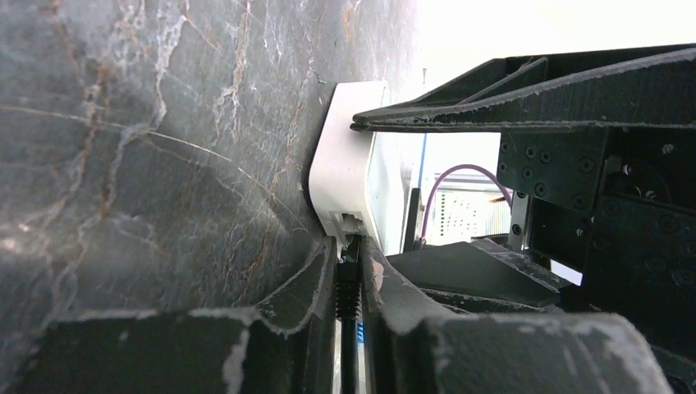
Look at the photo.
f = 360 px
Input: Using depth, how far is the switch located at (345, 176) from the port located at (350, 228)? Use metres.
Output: The actual distance between the switch located at (345, 176) and the port located at (350, 228) is close to 0.026 metres.
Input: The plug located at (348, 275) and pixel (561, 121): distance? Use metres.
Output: The actual distance between the plug located at (348, 275) and pixel (561, 121) is close to 0.087 metres.
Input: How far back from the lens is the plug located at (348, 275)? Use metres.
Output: From the lens, the plug located at (348, 275) is about 0.130 metres away.
